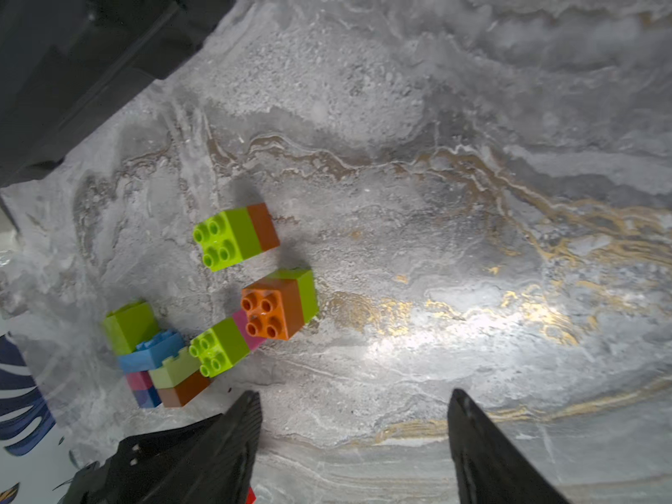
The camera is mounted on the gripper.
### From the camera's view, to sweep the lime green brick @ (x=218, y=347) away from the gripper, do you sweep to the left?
yes

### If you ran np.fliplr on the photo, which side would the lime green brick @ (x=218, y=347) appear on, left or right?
right

